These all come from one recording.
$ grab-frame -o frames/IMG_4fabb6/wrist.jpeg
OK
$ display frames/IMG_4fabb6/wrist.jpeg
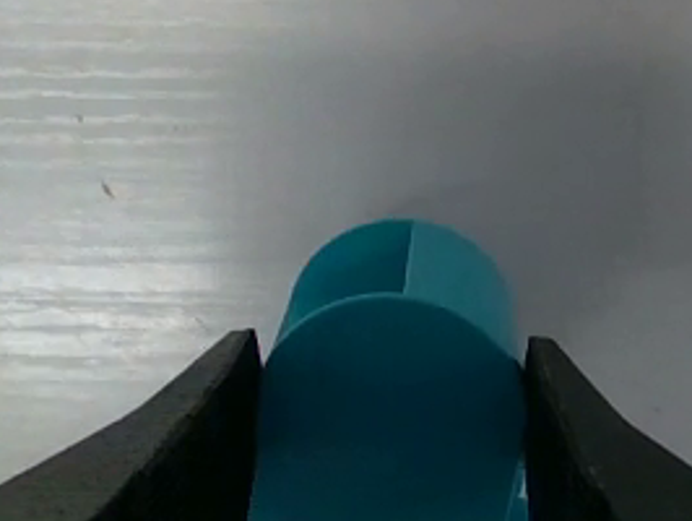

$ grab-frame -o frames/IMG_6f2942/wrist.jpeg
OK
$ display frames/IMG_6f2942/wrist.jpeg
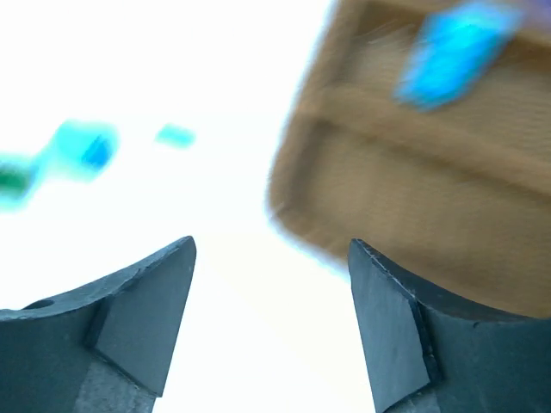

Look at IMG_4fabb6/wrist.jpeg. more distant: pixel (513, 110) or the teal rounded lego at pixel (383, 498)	pixel (513, 110)
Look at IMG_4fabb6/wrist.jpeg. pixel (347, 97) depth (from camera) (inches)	7
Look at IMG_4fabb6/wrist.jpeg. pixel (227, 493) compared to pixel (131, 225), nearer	pixel (227, 493)
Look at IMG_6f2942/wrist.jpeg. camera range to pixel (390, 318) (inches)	4
